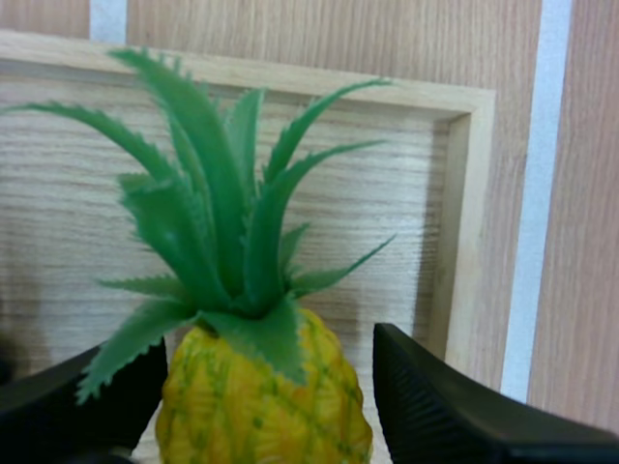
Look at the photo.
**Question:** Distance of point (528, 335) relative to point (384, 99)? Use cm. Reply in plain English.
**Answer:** ~11.3 cm

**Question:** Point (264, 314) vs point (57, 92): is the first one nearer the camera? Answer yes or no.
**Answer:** yes

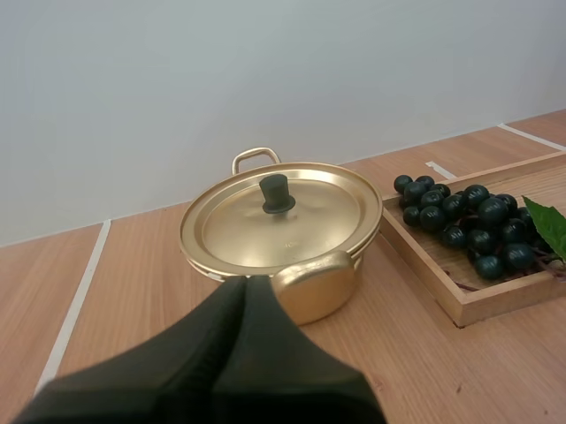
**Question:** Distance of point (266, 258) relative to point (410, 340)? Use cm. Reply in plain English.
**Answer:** ~12.2 cm

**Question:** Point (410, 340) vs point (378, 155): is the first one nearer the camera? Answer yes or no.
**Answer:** yes

